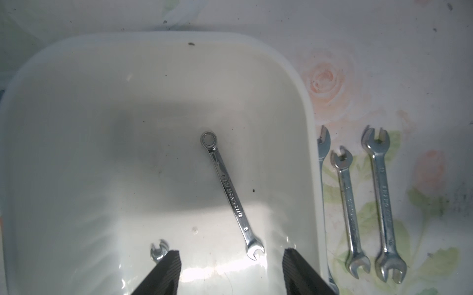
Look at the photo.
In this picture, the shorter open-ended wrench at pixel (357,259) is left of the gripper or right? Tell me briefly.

right

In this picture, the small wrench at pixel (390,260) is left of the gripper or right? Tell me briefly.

right

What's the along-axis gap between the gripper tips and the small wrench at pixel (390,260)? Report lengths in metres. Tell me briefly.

Roughly 0.046 m ahead of the tips.

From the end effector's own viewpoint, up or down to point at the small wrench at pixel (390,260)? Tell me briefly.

Move down in the image.

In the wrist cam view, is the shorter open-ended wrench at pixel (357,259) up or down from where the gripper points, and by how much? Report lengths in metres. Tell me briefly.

The shorter open-ended wrench at pixel (357,259) is 0.079 m down.

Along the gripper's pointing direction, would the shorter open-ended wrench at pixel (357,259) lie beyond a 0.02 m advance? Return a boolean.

true

